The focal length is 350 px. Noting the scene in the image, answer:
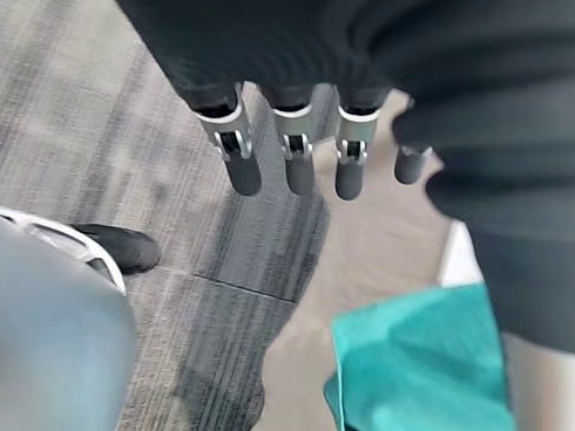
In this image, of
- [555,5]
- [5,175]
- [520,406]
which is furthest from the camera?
[5,175]

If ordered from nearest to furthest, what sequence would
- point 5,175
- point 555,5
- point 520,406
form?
point 555,5 < point 520,406 < point 5,175

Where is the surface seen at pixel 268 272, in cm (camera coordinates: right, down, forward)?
(-3.6, 11.0, 68.3)

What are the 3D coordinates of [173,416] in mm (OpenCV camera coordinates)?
(-193, 342, 601)

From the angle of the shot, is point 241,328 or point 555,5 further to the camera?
point 241,328

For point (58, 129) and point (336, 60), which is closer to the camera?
point (336, 60)

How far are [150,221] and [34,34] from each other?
0.346 metres

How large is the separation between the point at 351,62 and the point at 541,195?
43 mm

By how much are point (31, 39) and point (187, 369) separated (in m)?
0.596

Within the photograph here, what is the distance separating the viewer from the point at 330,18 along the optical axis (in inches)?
2.41

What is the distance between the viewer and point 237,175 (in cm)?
16.3

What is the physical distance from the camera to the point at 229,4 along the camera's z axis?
66 mm

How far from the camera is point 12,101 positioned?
594 mm

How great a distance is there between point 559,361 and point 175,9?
3.59 inches

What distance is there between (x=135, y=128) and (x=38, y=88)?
0.488 feet

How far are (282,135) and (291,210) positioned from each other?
547 mm

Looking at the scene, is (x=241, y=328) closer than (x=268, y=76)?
No

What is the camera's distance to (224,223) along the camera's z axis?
26.24 inches

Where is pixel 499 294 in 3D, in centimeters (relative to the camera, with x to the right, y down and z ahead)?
(3.8, 1.4, 6.1)

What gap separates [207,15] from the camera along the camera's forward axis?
0.070m

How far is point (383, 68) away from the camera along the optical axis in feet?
0.202

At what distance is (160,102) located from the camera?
25.87 inches

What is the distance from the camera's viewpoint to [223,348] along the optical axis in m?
0.641
